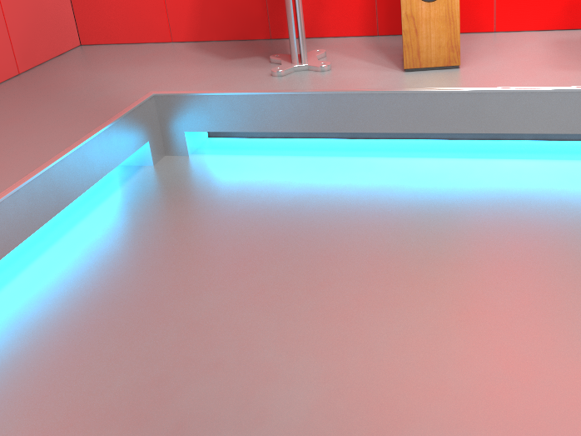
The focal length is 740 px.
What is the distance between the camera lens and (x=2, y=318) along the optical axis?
1.94 meters

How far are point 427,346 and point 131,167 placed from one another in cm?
154

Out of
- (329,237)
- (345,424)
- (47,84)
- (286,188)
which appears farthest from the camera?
(47,84)

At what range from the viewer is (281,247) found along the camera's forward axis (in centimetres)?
211

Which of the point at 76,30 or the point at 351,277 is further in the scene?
the point at 76,30

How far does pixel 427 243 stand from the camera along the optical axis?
80.2 inches

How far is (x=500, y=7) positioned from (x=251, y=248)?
1620 millimetres

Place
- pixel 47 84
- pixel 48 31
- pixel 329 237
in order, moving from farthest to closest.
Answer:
pixel 48 31 > pixel 47 84 > pixel 329 237

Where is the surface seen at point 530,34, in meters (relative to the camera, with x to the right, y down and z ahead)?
(0.98, -0.75, 2.96)

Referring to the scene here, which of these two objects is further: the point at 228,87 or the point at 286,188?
the point at 228,87

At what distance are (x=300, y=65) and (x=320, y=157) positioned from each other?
398 millimetres

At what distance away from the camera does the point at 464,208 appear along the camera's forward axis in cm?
220

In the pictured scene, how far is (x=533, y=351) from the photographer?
158 cm

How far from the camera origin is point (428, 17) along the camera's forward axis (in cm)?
256

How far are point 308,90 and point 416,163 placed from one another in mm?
457

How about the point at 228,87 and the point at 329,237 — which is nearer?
the point at 329,237

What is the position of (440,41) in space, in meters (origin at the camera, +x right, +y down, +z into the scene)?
(0.54, -0.63, 2.59)

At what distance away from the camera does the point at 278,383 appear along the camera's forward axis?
62.3 inches

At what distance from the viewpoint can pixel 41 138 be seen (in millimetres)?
2419

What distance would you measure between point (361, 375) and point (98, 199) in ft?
4.38

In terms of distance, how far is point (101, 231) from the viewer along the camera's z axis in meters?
2.33

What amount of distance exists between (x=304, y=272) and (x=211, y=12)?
1.83 metres

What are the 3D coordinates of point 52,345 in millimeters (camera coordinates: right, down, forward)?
(-568, 304, 1802)
